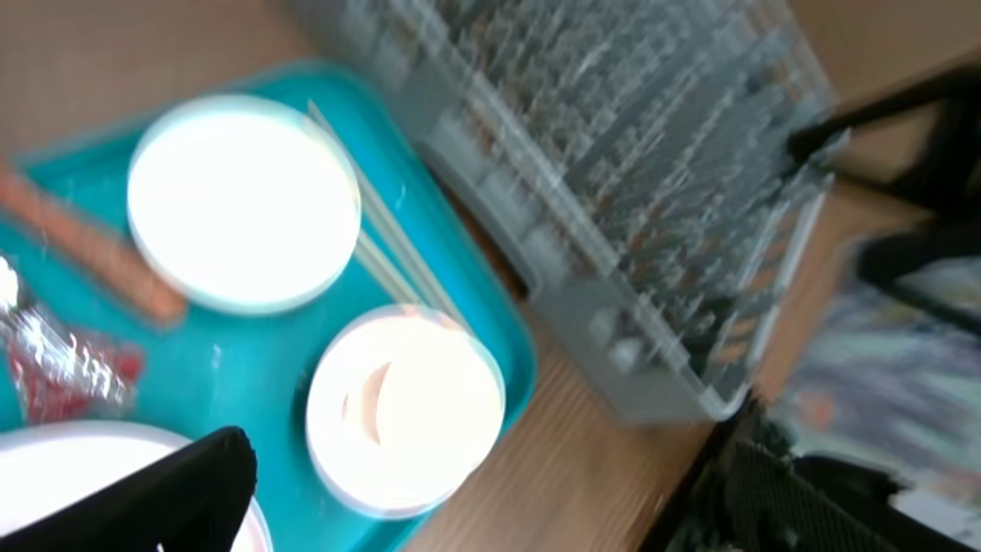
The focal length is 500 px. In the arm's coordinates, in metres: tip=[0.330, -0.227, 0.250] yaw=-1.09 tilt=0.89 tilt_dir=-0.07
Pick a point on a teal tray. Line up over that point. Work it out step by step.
Teal tray: at (230, 365)
Where the gripper would land: (263, 423)
Error right in the image ≈ -0.023 m
Error up in the image ≈ 0.033 m
Image right, in the arm's axes = (cos(yaw), sin(yaw)) = (cos(-1.09), sin(-1.09)) = (0.462, -0.887)
Image up, in the arm's axes = (-sin(yaw), cos(yaw)) = (0.887, 0.462)
Move = error right × image right + error up × image up = -0.023 × (0.462, -0.887) + 0.033 × (0.887, 0.462) = (0.019, 0.036) m
Goal = tip + move = (0.330, -0.227) + (0.019, 0.036) = (0.349, -0.191) m
Length of the move = √(0.019² + 0.036²) = 0.041 m
Lined up already (within 0.02 m)? 0.041 ≥ 0.02, so no
